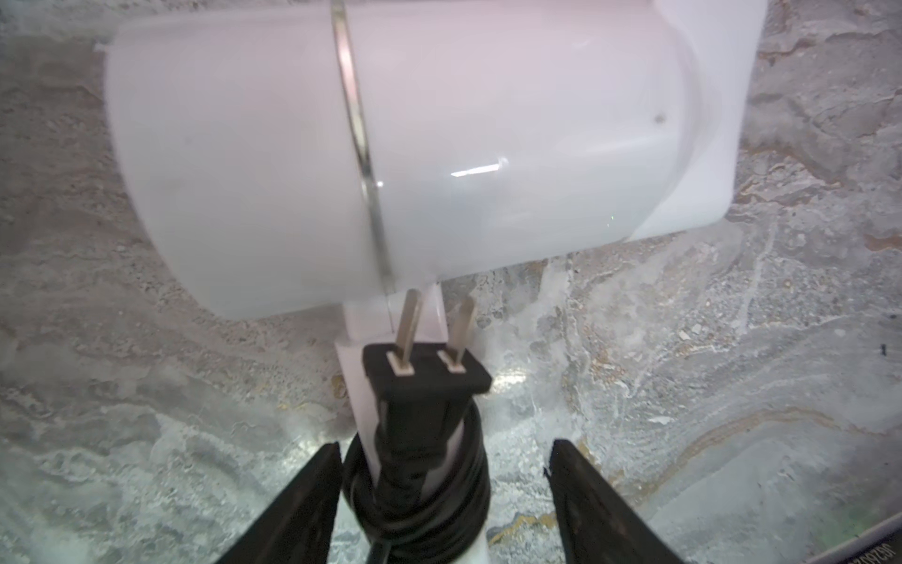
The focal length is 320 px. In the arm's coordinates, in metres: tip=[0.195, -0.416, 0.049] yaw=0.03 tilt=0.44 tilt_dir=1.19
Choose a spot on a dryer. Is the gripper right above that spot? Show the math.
Dryer: pixel (391, 146)
Where the gripper would land: (447, 456)
Error right in the picture ~ -0.016 m
Error up in the picture ~ 0.076 m
Picture right, in the arm's axes = (cos(yaw), sin(yaw)) = (cos(0.03), sin(0.03)) = (1.000, 0.030)
Picture up, in the arm's axes = (-sin(yaw), cos(yaw)) = (-0.030, 1.000)
Move = error right * picture right + error up * picture up = -0.016 * (1.000, 0.030) + 0.076 * (-0.030, 1.000) = (-0.018, 0.076) m
Goal = tip + move = (0.195, -0.416) + (-0.018, 0.076) = (0.177, -0.340) m
Length of the move = sqrt((-0.018)**2 + 0.076**2) = 0.078 m
Lined up (within 0.02 m)? 0.078 >= 0.02, so no
